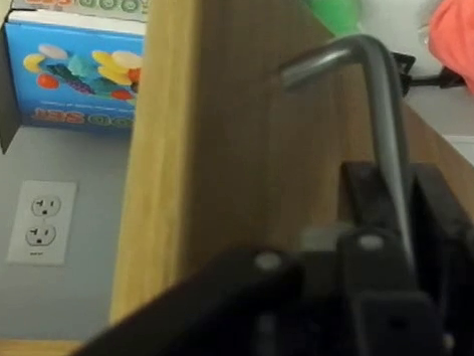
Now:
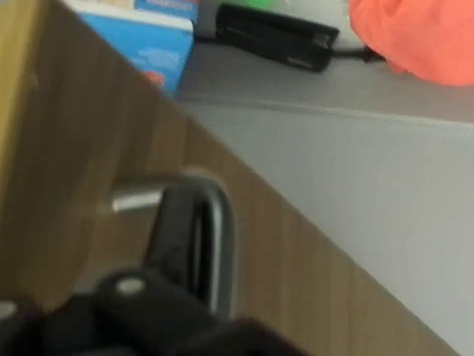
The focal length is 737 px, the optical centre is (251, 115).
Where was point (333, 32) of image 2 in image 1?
[409, 60]
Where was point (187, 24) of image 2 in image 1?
hidden
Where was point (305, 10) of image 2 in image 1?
[382, 39]
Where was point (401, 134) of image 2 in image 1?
out of view
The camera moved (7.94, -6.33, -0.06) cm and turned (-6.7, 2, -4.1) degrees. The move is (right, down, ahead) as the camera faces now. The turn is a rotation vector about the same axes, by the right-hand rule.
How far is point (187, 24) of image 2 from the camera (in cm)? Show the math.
In image 1: hidden, so can't triangulate
Depth by eye ≈ 72.7 cm
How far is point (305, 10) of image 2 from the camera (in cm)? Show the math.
In image 1: (382, 39)
Lens distortion: small
Without the rotation = (382, 39) rotated by (6.7, -2, 4.1) degrees = (366, -40)
Parallax in x = 366 − 305 = 61 px
Pixels from centre = 366 − 251 = 115 px
Depth = (focal length × move right − pixels from centre × move ahead) ÷ parallax = (737 × 7.94 − 115 × (-0.06)) ÷ 61 = (5851.78 − (-6.9)) ÷ 61 = 5858.68 ÷ 61 = 96.0 cm
